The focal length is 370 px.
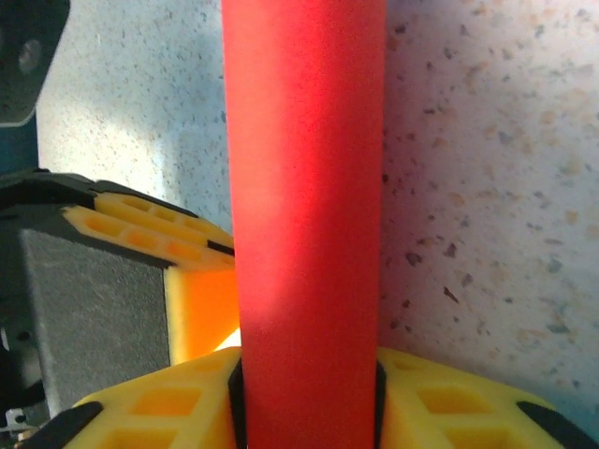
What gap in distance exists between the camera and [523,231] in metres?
0.070

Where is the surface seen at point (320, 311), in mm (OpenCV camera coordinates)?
(4, 15, 66)

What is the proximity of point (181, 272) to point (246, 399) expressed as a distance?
1.42 inches

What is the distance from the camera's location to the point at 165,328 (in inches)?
3.82

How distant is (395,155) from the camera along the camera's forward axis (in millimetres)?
90

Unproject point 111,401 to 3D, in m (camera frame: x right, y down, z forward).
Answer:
(-0.033, 0.031, 0.064)

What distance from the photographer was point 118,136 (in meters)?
0.251

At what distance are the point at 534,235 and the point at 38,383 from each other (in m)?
0.135

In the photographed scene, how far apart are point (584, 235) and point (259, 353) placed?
0.062 metres

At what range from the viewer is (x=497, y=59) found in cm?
7.1

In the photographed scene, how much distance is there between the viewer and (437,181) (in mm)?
83

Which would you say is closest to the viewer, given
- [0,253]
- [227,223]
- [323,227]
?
[323,227]

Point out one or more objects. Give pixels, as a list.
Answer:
- rounded red band [304,168]

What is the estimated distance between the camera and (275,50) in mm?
58

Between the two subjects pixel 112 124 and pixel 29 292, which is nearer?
pixel 29 292

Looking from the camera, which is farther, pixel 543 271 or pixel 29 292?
pixel 29 292

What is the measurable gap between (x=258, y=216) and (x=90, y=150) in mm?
308

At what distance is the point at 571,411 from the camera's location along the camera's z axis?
67 mm
